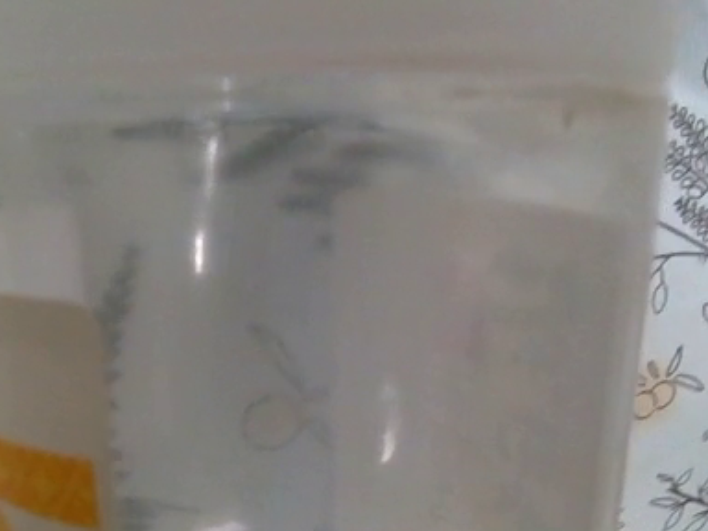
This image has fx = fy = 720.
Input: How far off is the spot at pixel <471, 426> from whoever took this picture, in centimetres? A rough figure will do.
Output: 11cm.
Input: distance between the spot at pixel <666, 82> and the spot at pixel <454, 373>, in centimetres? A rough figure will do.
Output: 5cm.
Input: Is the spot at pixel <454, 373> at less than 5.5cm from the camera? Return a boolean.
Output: False
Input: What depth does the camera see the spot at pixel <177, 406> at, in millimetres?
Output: 91mm.
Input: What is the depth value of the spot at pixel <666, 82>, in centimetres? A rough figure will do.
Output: 11cm.
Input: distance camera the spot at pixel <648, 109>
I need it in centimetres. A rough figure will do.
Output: 11cm.
